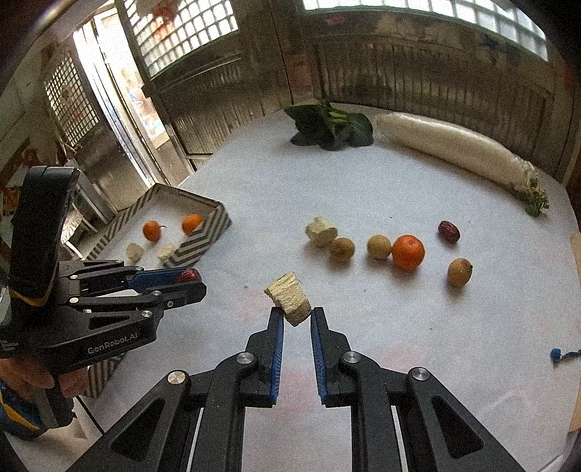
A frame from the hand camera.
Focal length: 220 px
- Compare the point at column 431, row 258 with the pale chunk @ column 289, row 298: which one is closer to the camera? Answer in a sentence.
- Between the point at column 431, row 258 and the pale chunk @ column 289, row 298, the one more in the foreground is the pale chunk @ column 289, row 298.
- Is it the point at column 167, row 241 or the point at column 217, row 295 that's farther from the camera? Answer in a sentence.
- Between the point at column 167, row 241 and the point at column 217, row 295, the object deeper in the scene is the point at column 167, row 241.
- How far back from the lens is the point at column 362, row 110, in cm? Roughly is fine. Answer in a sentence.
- The scene depth at the point at column 362, row 110 is 43 cm.
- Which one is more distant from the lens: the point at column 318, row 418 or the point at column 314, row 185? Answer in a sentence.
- Seen from the camera, of the point at column 318, row 418 and the point at column 314, row 185 the further one is the point at column 314, row 185.
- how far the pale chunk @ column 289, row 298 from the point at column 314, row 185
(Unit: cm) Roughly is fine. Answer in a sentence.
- The pale chunk @ column 289, row 298 and the point at column 314, row 185 sit about 23 cm from each other.
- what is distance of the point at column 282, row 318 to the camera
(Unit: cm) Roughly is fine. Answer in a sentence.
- The scene depth at the point at column 282, row 318 is 11 cm.
